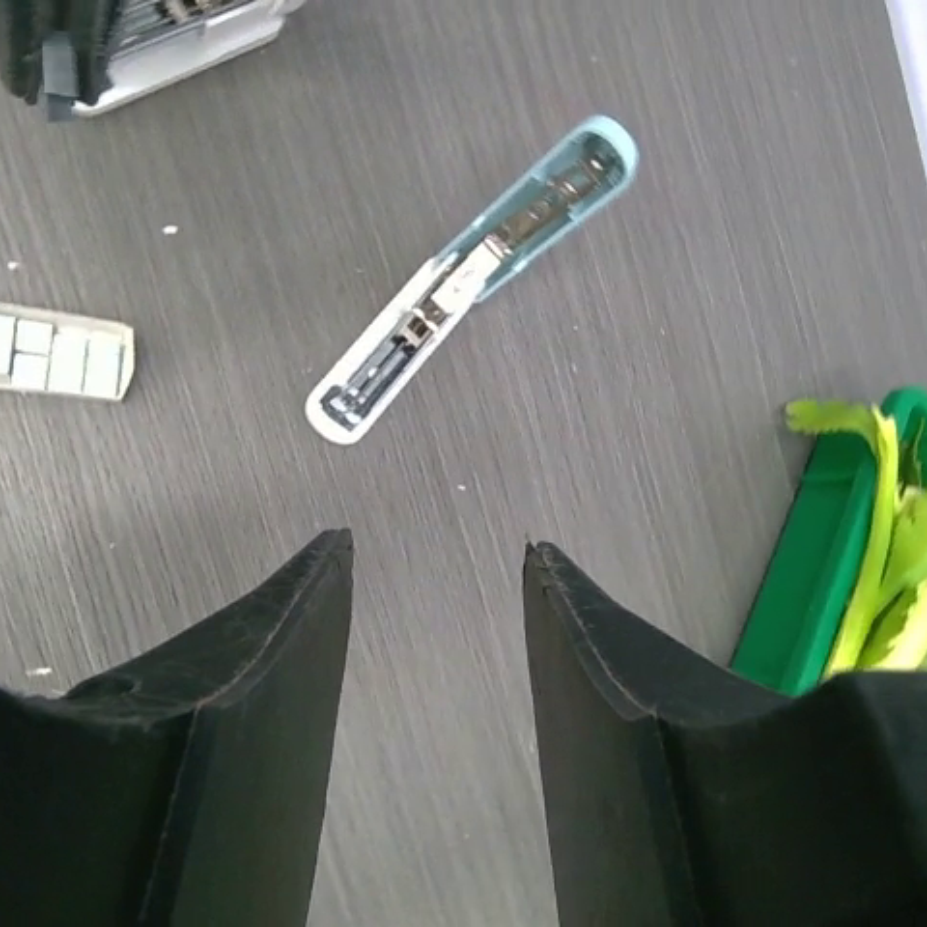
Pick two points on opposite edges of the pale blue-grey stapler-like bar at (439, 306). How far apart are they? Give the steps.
Real span ≈ 17.3 cm
Edge pixels: (313, 425), (625, 131)
Span in pixels = sqrt((625 - 313)^2 + (425 - 131)^2) = 429 px
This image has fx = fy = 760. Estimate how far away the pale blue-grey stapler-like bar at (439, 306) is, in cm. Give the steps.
Distance from the camera = focal length * real span / span in pixels = 760 * 17.3 / 429 = 30.6 cm
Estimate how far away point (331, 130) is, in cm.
35.1
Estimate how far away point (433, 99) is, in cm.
37.3
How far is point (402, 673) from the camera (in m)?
0.35
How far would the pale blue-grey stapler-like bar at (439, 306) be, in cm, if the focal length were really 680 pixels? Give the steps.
Distance from the camera = focal length * real span / span in pixels = 680 * 17.3 / 429 = 27.4 cm
